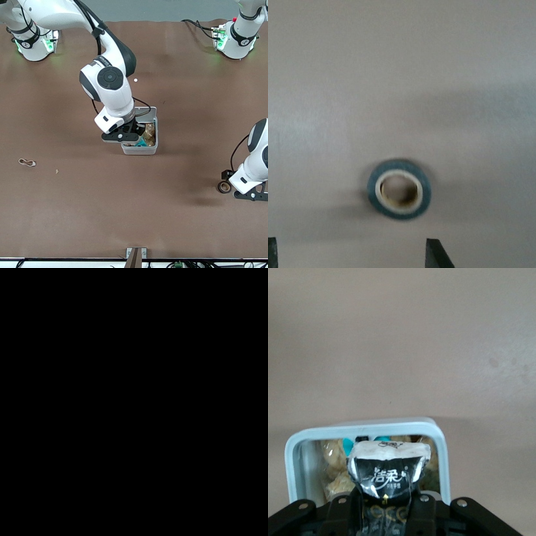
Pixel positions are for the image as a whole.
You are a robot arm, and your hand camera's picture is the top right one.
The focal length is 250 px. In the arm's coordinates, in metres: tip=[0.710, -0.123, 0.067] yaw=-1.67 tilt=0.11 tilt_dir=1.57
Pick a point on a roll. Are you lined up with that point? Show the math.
Roll: pixel (399, 189)
Where the gripper would land: (363, 220)
Error right in the picture ≈ 0.032 m
Error up in the picture ≈ 0.029 m
Picture right, in the arm's axes = (cos(yaw), sin(yaw)) = (cos(-1.67), sin(-1.67)) = (-0.099, -0.995)
Picture up, in the arm's axes = (-sin(yaw), cos(yaw)) = (0.995, -0.099)
Move = error right · picture right + error up · picture up = 0.032 · (-0.099, -0.995) + 0.029 · (0.995, -0.099) = (0.026, -0.035) m
Goal = tip + move = (0.710, -0.123) + (0.026, -0.035) = (0.736, -0.158) m
Length of the move = √(0.026² + (-0.035)²) = 0.044 m
Lined up (within 0.02 m)? 0.044 ≥ 0.02, so no
